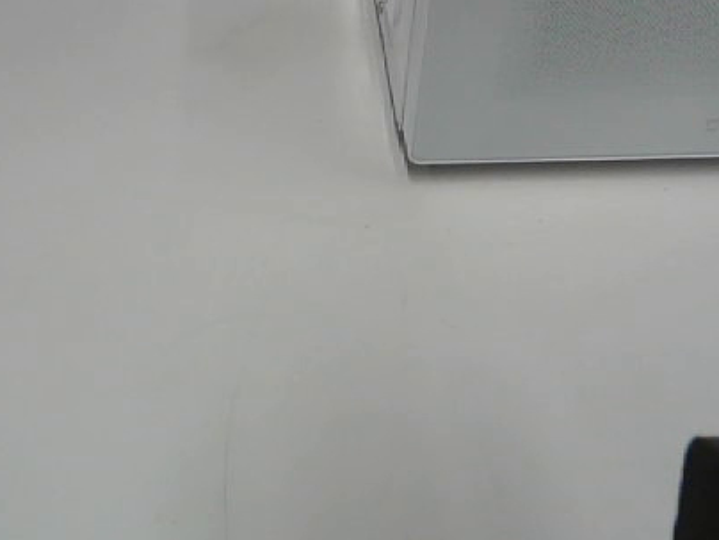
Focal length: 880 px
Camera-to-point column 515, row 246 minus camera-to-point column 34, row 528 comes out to 12.2 cm.
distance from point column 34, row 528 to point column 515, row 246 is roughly 28.1 cm
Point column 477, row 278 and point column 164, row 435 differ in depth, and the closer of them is point column 164, row 435.
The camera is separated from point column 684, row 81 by 49.2 cm.
